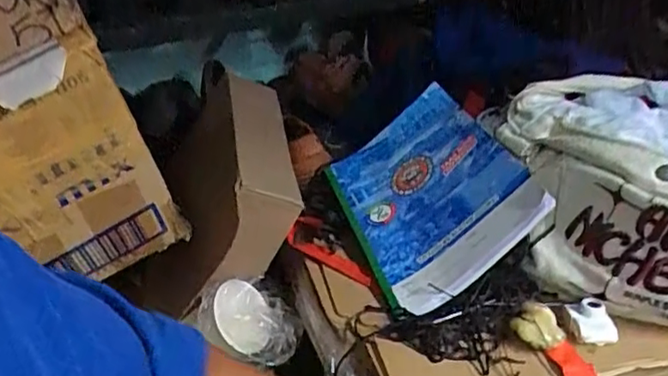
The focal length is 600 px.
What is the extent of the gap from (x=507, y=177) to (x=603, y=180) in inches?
3.24

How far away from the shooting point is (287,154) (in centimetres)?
69.3

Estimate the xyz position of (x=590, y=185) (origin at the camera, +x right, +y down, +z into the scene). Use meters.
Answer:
(0.204, -0.002, 0.482)

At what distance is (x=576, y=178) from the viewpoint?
0.489 m

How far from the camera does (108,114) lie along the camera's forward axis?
45.6 cm

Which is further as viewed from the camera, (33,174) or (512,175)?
(512,175)

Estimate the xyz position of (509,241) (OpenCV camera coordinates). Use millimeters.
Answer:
(146, 45, 501)

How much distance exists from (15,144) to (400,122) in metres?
0.387

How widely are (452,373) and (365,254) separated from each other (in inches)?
6.04

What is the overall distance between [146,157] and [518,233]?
315mm

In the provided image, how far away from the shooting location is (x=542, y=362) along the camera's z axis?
0.458 metres

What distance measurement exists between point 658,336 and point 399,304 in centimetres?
20.2

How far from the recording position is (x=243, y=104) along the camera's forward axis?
75.4cm

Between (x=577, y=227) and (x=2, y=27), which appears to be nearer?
(x=2, y=27)

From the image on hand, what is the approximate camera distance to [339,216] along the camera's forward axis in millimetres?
610

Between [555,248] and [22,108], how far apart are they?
417 mm

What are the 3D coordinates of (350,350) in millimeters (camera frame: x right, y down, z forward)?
(14, 136, 506)

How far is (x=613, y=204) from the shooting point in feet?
1.551

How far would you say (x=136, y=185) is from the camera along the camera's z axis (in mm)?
505

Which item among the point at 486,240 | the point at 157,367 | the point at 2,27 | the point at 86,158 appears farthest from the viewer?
the point at 486,240

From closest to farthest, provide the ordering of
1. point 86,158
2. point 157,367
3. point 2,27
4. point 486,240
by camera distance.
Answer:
1. point 157,367
2. point 2,27
3. point 86,158
4. point 486,240

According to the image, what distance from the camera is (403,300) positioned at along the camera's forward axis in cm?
51.6

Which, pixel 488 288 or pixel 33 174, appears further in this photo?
pixel 488 288
